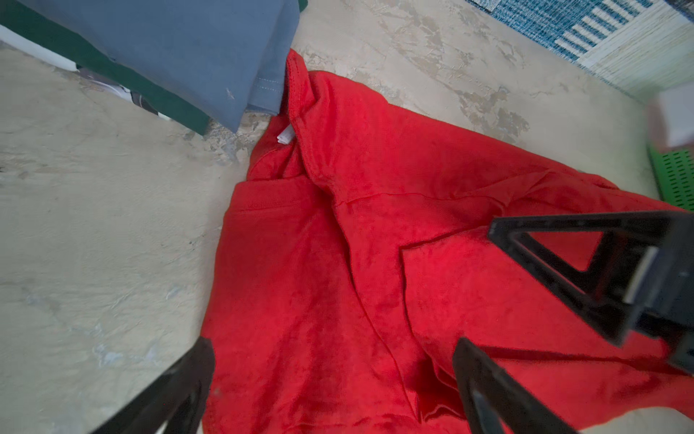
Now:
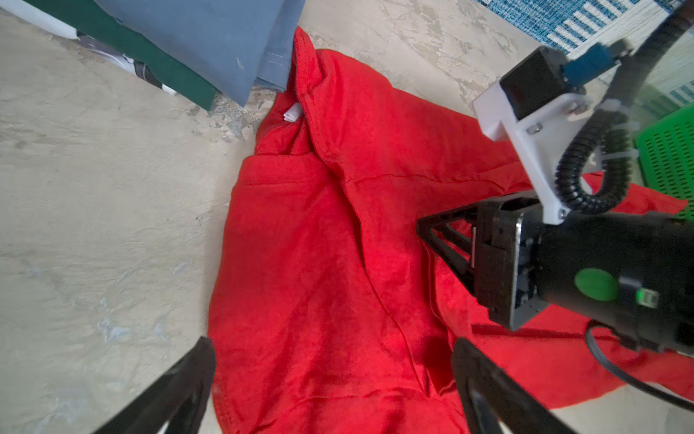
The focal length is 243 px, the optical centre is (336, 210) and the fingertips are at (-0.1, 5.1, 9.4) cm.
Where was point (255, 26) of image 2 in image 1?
[244, 56]
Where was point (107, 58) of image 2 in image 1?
[106, 87]
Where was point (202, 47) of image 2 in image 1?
[191, 79]
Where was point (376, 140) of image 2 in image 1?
[369, 160]
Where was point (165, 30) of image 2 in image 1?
[155, 66]
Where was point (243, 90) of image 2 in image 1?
[233, 118]
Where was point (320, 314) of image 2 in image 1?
[310, 339]
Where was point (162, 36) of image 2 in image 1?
[153, 71]
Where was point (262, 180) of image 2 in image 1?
[253, 205]
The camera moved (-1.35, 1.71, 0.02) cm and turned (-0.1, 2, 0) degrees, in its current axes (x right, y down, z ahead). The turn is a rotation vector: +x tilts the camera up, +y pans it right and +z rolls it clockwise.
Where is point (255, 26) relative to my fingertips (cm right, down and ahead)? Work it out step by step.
In image 1: (244, 56)
Lens distortion: small
With the camera's turn undone = (244, 56) rotated by (0.1, -2, 0) degrees = (234, 53)
Shift in y = 53 − 26 = 27 px
Pixels from centre = 53 − 210 = -157 px
Depth = (focal length × move down − pixels from centre × move ahead) ÷ shift = (243 × 1.71 − (-157) × 0.02) ÷ 27 = (415.53 − (-3.14)) ÷ 27 = 418.67 ÷ 27 = 15.5 cm
Right of the camera ≈ -5.1 cm
Down from the camera ≈ -11.0 cm
Offset = (right, down, depth) − fingertips = (-5.1, -11.0, 15.5) − (-0.1, 5.1, 9.4) = (-5.0, -16.1, 6.1) cm
Between the fingers? no
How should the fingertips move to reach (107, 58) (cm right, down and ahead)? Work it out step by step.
In image 1: (106, 87)
Lens distortion: small
With the camera's turn undone = (106, 87) rotated by (0.1, -2, 0) degrees = (89, 82)
Shift in y = 82 − 58 = 24 px
Pixels from centre = 82 − 210 = -128 px
Depth = (focal length × move down − pixels from centre × move ahead) ÷ shift = (243 × 1.71 − (-128) × 0.02) ÷ 24 = (415.53 − (-2.56)) ÷ 24 = 418.09 ÷ 24 = 17.4 cm
Right of the camera ≈ -16.4 cm
Down from the camera ≈ -10.2 cm
Offset = (right, down, depth) − fingertips = (-16.4, -10.2, 17.4) − (-0.1, 5.1, 9.4) = (-16.3, -15.3, 8.0) cm
Between the fingers? no
